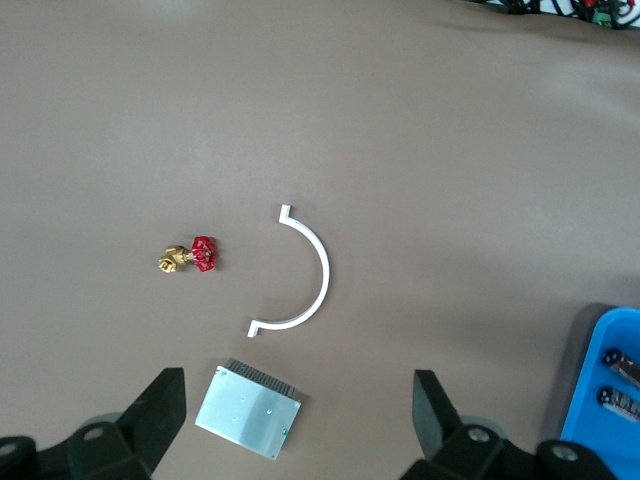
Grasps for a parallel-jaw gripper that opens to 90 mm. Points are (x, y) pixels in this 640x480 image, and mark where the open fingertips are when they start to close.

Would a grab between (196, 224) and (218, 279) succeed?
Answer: Yes

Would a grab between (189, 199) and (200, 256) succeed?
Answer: No

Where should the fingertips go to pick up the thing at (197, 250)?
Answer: [[188, 255], [225, 252]]

